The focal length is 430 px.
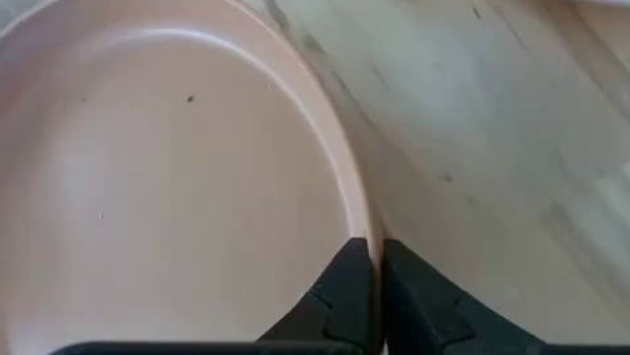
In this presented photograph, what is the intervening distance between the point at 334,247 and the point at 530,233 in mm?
74

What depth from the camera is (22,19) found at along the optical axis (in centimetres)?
15.2

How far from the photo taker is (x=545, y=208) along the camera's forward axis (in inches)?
5.55

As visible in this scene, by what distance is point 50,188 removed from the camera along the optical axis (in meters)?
0.17

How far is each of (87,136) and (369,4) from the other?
0.12 metres

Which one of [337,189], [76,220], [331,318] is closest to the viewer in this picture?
[331,318]

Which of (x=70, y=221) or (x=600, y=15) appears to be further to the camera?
(x=70, y=221)

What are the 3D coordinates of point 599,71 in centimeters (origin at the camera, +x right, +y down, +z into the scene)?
(9.5, -3.5, 13.5)

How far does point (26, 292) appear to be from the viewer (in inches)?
6.56

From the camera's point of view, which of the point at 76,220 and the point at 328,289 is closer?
the point at 328,289

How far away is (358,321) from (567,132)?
11.5 cm

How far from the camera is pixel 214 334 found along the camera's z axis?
5.32 inches

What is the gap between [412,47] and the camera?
6.44 inches

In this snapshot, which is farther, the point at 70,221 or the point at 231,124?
the point at 70,221

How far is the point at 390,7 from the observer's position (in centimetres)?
16.8

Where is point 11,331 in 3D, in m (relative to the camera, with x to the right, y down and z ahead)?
(-0.115, 0.059, 0.166)

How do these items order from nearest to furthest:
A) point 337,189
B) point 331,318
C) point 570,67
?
point 331,318 → point 337,189 → point 570,67

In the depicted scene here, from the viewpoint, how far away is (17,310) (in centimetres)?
16.7

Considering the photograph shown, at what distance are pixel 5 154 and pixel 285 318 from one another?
0.16 metres

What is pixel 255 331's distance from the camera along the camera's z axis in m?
0.13

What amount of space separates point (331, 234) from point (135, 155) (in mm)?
81

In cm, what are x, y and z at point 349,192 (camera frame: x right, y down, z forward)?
(0.9, 0.4, 11.3)
